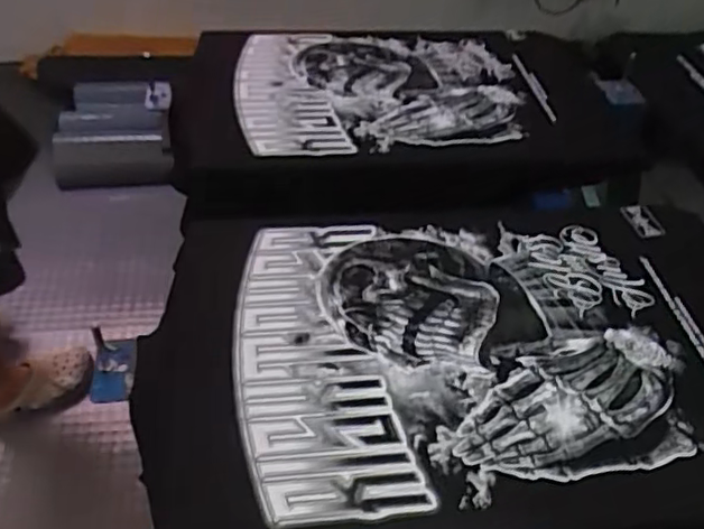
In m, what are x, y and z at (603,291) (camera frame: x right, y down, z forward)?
(0.271, 0.030, 0.734)

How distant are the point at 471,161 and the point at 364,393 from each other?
16.22 inches

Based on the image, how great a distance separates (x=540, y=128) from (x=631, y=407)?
45.2 cm

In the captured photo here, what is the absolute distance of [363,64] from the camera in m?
1.048

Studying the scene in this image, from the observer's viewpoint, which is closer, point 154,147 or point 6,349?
point 6,349

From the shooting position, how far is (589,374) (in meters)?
0.653

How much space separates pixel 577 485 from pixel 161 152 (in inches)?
73.47

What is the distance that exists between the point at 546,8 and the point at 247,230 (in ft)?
6.724

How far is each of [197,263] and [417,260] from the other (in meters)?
0.242

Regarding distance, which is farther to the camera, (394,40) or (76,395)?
(76,395)

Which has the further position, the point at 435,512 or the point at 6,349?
the point at 6,349

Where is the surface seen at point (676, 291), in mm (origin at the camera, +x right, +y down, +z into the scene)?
(360, 30, 755)

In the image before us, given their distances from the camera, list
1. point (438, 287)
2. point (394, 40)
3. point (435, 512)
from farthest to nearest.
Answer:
point (394, 40)
point (438, 287)
point (435, 512)

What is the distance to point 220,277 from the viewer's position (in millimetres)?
731

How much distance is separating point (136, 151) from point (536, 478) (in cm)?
186.2

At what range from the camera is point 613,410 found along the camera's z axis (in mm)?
626

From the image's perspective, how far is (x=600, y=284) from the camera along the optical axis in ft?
2.444

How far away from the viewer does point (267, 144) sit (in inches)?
35.68

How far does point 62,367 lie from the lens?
5.057 ft

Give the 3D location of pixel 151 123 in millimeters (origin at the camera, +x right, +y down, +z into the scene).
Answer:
(-611, -429, 2078)

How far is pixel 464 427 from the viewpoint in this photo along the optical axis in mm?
603

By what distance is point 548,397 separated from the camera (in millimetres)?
632

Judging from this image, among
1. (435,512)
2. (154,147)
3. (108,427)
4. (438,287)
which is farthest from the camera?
(154,147)
